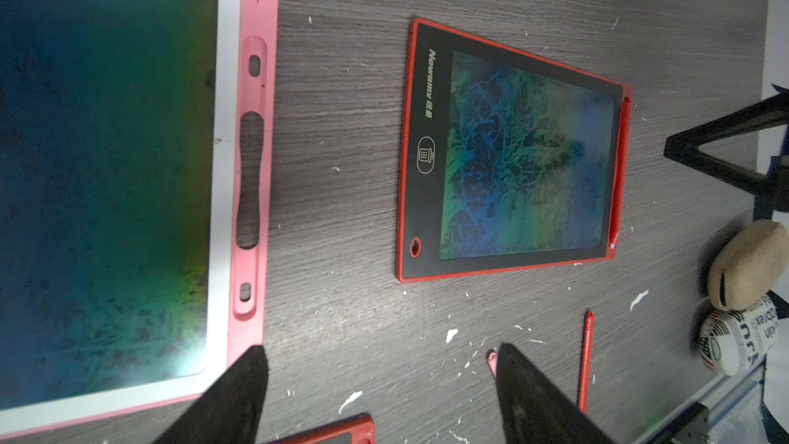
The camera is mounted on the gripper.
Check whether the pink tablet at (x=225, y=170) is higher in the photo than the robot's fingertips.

yes

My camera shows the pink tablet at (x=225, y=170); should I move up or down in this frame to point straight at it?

up

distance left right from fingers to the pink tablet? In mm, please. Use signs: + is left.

66

